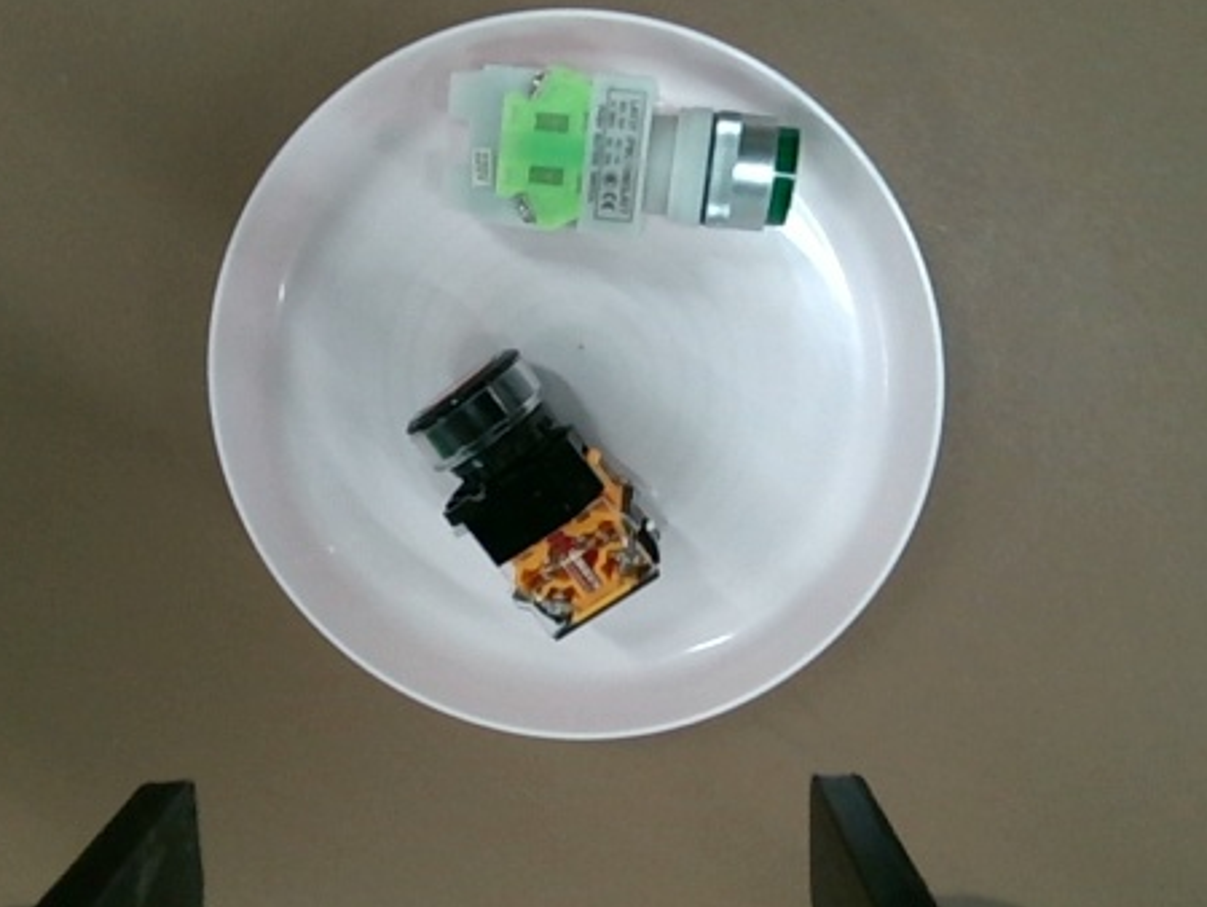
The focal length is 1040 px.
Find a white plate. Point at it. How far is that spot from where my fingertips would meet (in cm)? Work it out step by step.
Where the fingertips would meet: at (503, 795), depth ≈ 16.4 cm
White plate: at (755, 371), depth ≈ 26.8 cm
Ahead = object depth - fingertip depth = 26.8 - 16.4 = 10.4 cm
Right of the fingertips ≈ 5.8 cm
Down from the fingertips ≈ -7.2 cm
Total distance = √(ahead² + right² + down²) = √(10.4² + 5.8² + (-7.2)²) = 13.9 cm
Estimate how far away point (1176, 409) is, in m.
0.260
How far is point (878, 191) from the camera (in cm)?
23.9
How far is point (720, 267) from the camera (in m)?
0.263
